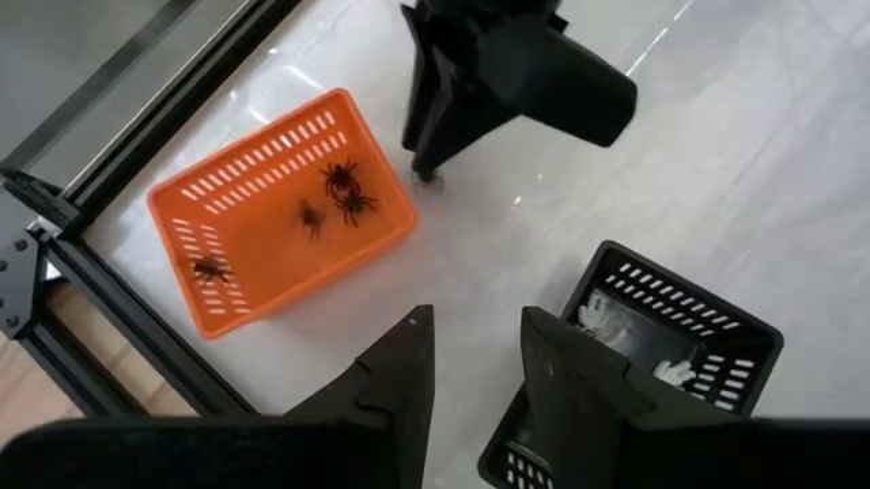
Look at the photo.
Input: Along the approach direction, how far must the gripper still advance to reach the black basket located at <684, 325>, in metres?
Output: About 0.156 m.
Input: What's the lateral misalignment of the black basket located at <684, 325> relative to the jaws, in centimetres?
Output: 15.0 cm right.
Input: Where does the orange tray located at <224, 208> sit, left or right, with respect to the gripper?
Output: Left.
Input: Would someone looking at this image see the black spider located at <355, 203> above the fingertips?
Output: Yes.
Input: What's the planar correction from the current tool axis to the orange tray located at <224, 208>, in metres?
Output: 0.173 m left and 0.029 m down.
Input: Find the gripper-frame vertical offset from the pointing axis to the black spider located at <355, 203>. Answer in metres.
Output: 0.026 m down.
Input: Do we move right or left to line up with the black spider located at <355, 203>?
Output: Left.
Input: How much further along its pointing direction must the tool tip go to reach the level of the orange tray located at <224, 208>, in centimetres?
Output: About 22.4 cm.
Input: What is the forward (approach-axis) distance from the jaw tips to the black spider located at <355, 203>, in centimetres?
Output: About 22.7 cm.
